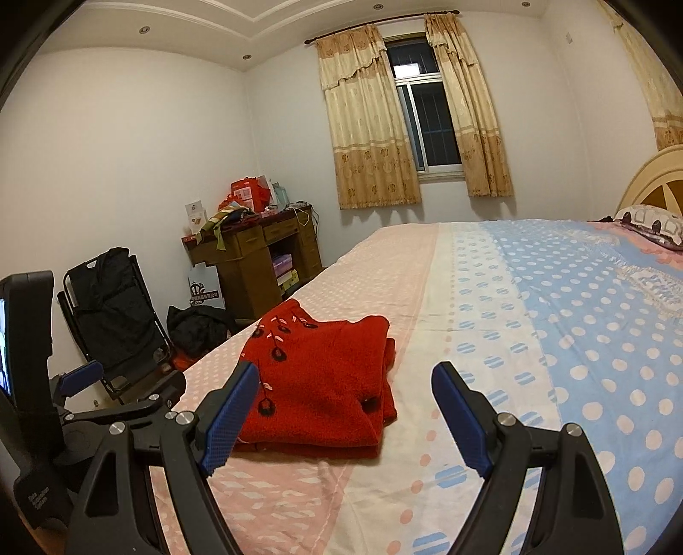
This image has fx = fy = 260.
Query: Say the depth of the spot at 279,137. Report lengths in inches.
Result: Roughly 91.4 in from the viewpoint.
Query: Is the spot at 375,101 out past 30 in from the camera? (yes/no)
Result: Yes
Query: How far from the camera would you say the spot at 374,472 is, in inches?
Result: The spot at 374,472 sits about 8.3 in away.
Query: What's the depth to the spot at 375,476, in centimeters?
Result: The spot at 375,476 sits about 20.6 cm away.
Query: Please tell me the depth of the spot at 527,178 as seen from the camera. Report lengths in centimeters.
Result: Roughly 169.8 cm.
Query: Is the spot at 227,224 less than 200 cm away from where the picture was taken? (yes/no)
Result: Yes
